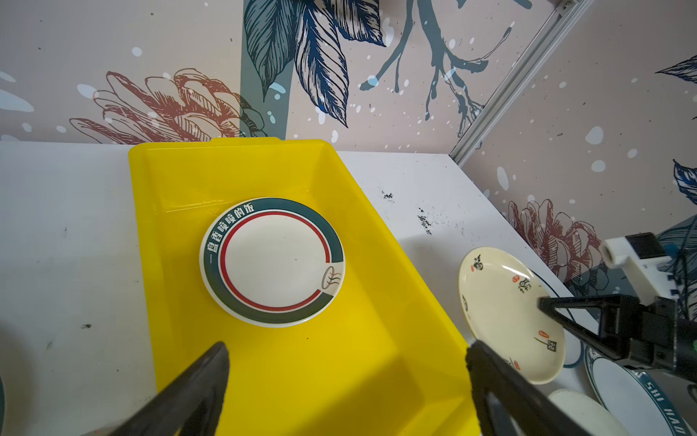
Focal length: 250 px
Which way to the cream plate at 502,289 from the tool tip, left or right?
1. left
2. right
2. right
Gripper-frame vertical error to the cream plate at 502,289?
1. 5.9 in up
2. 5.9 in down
2. 5.9 in down
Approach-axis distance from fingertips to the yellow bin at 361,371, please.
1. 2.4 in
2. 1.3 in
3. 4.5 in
3. 4.5 in
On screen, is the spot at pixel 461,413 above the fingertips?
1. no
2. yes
1. no
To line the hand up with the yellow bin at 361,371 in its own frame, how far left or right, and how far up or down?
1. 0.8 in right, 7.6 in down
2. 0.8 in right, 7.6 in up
1. 0.8 in right, 7.6 in down
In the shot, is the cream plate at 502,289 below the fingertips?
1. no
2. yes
1. no
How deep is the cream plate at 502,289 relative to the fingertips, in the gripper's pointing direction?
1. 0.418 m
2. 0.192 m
2. 0.192 m
